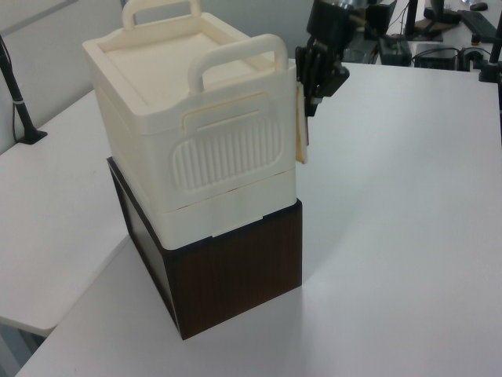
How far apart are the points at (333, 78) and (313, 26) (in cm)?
8.6
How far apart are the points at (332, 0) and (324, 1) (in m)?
0.015
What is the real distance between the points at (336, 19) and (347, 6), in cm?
2.3
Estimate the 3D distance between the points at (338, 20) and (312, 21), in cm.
4.2
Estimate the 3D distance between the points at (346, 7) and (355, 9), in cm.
1.8
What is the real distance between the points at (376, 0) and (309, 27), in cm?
10.3
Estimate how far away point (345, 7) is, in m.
0.701
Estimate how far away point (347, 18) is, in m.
0.716
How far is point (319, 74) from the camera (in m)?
0.761
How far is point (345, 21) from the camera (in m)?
0.706
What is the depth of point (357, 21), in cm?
71.8
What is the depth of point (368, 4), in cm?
70.7
